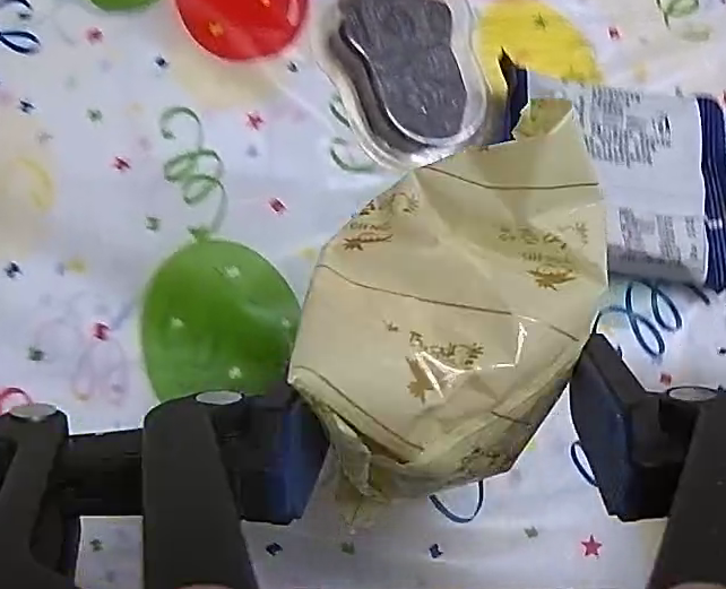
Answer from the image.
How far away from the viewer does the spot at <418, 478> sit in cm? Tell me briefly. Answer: Close to 13.1cm.
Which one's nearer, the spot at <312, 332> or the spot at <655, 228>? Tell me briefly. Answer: Going with the spot at <312, 332>.
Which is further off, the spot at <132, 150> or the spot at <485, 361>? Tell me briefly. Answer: Farther: the spot at <132, 150>
